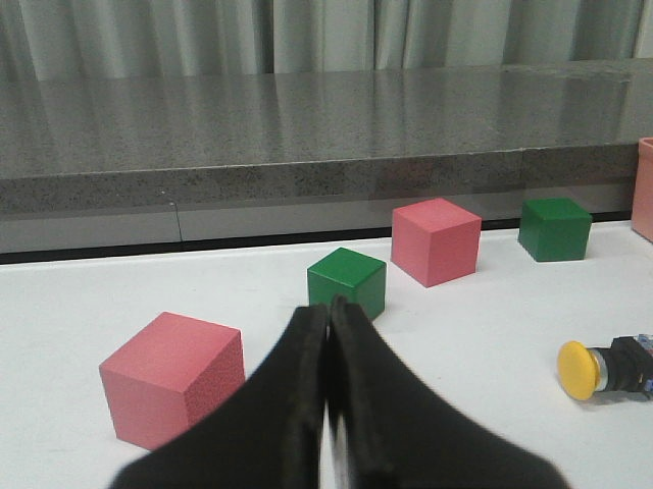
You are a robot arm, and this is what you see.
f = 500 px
Prompt: The spot at (629,199) is how far from the camera? (in centimetres) Format: JSON
Response: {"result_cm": 56.5}

Prompt: Which of the two, the spot at (212,395) or the spot at (335,376), is further from the camera? Format: JSON
Response: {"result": "spot at (212,395)"}

Prompt: How far would I have to move to get from the spot at (212,395) to the spot at (111,43) in a straight line? (in centimetres) Format: JSON
Response: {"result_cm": 90.0}

Prompt: Which is farther away in this picture, the spot at (205,205) or the spot at (111,43)? Format: JSON
Response: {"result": "spot at (111,43)"}

Prompt: How far into the scene is the spot at (309,360), counting from the camera? (in centimetres) Format: JSON
Response: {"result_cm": 8.6}

Prompt: Say the depth of the spot at (267,373). (in centimetres) Format: JSON
Response: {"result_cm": 8.1}

